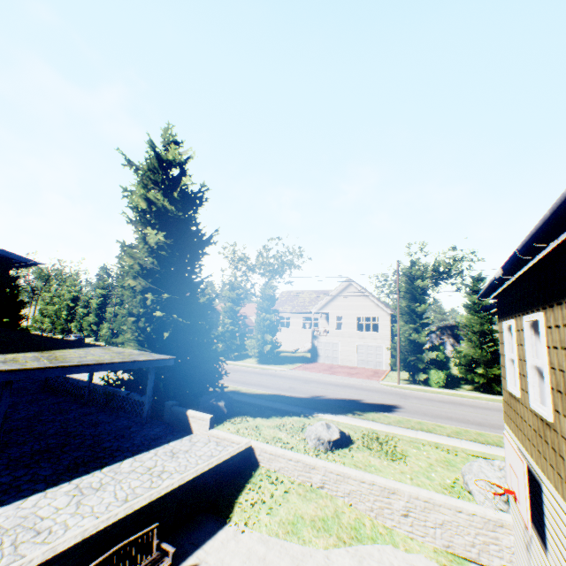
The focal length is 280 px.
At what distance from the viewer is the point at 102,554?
19.5 feet

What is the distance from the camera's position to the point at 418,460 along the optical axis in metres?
11.0

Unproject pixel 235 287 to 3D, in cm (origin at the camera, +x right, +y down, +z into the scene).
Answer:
(-684, 70, 4091)

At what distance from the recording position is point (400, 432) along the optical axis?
44.1ft

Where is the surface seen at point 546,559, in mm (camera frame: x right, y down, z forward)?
(4260, 4459, 4566)

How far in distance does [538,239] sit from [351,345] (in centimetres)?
3450

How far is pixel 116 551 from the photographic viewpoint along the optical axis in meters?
5.67

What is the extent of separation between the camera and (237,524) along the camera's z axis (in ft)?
26.6

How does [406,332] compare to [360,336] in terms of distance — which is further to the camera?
[360,336]

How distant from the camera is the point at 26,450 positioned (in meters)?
9.70

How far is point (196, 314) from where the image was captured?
15.8 meters

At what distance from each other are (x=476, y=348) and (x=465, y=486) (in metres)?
20.3

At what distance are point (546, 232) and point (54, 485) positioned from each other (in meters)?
12.0

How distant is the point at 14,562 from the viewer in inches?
209

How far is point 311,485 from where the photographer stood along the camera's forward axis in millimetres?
9344

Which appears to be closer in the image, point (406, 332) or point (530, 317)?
point (530, 317)

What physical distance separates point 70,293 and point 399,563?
73.2m

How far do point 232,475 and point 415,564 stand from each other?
567cm

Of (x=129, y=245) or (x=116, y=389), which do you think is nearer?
(x=116, y=389)

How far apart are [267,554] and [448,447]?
8874 mm

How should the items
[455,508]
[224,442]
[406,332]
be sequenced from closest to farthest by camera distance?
[455,508], [224,442], [406,332]

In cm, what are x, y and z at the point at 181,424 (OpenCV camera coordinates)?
(-445, 624, 1245)

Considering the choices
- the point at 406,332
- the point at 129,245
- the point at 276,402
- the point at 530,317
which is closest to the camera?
the point at 530,317
